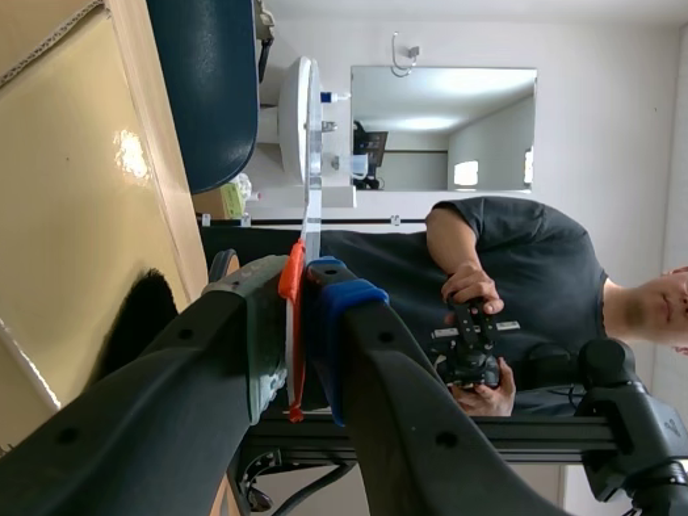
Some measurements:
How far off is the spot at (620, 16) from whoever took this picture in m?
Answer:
2.43 m
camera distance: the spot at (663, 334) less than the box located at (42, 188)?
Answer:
No
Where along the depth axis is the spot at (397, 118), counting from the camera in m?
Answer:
3.18 m
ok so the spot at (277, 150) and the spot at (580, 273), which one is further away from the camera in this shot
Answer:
The spot at (277, 150)
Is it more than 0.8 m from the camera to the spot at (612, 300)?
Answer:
Yes
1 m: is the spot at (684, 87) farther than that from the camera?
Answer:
Yes
